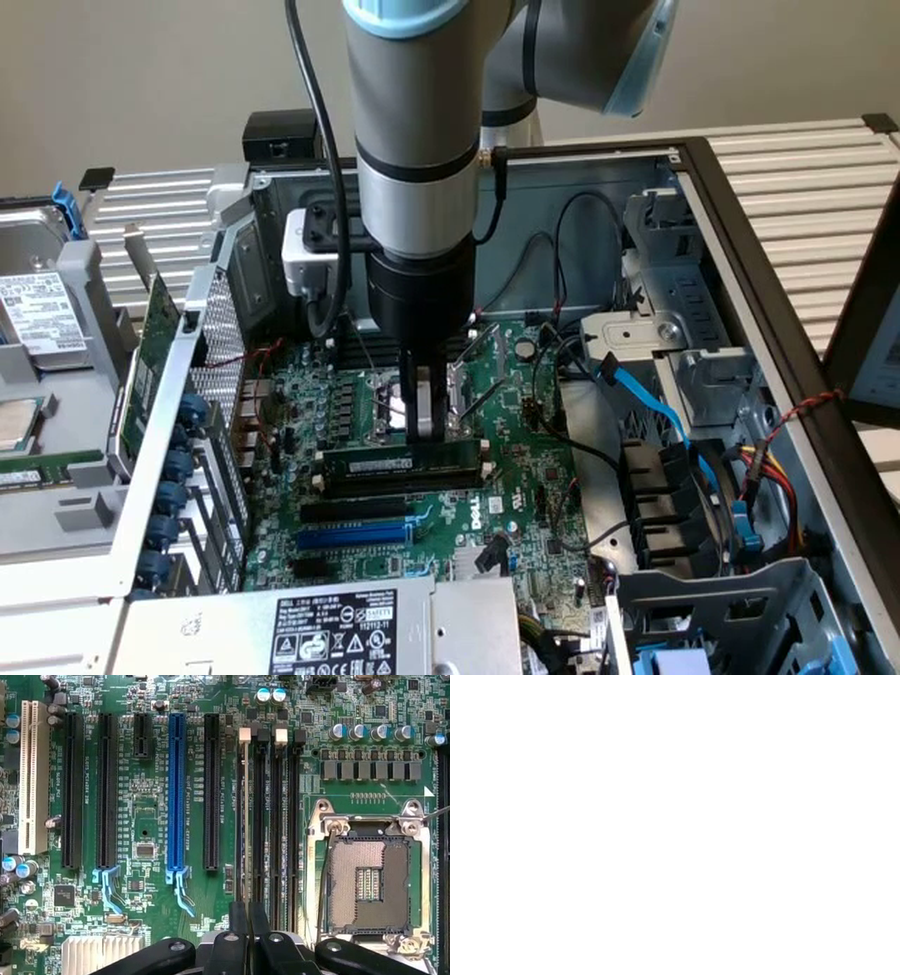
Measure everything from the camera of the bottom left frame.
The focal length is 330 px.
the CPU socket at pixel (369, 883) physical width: 0.048 meters.
